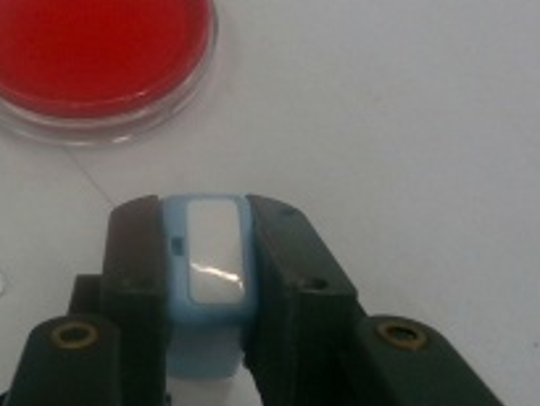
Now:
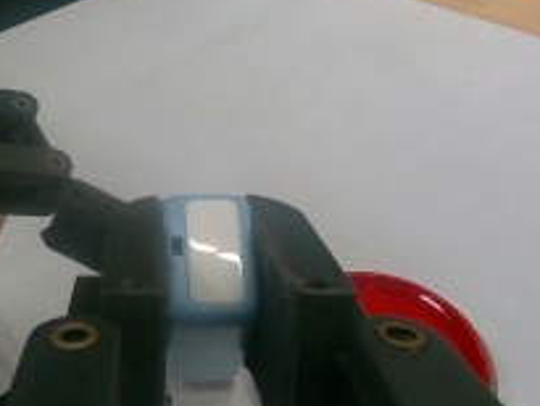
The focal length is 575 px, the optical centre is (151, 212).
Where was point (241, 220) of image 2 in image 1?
moved
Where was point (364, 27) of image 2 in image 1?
out of view
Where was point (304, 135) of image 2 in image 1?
out of view
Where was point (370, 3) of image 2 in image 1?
out of view
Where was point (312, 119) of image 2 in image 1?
out of view
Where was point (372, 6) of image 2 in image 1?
out of view
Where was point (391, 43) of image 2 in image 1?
out of view
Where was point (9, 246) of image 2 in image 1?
out of view
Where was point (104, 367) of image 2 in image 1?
on the gripper
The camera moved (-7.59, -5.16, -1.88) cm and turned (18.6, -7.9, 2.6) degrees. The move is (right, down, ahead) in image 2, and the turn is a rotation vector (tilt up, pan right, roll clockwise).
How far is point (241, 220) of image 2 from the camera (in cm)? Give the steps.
Match in image 1: it moved, so can't triangulate
Depth ≈ 9.2 cm
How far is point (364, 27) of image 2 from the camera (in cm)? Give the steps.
Match in image 1: out of view, so can't triangulate
Depth ≈ 40.2 cm
